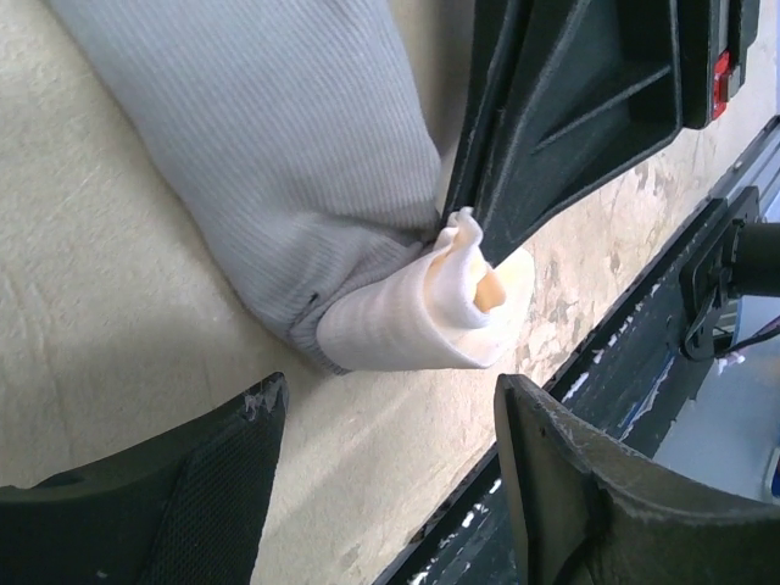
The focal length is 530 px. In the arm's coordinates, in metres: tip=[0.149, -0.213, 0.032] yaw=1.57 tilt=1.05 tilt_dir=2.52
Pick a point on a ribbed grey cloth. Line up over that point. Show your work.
Ribbed grey cloth: pixel (261, 85)
Going straight down, the gripper lands at: (338, 371)
Error right in the image ≈ -0.038 m
Error up in the image ≈ 0.075 m
Image right, in the arm's axes = (cos(yaw), sin(yaw)) = (cos(1.57), sin(1.57)) = (0.001, 1.000)
Image up, in the arm's axes = (-sin(yaw), cos(yaw)) = (-1.000, 0.001)
Move = error right × image right + error up × image up = -0.038 × (0.001, 1.000) + 0.075 × (-1.000, 0.001) = (-0.075, -0.038) m
Goal = tip + move = (0.149, -0.213) + (-0.075, -0.038) = (0.074, -0.251) m
Distance to move = √((-0.075)² + (-0.038)²) = 0.084 m
Lined up before moving (within 0.02 m)? 0.084 ≥ 0.02, so no
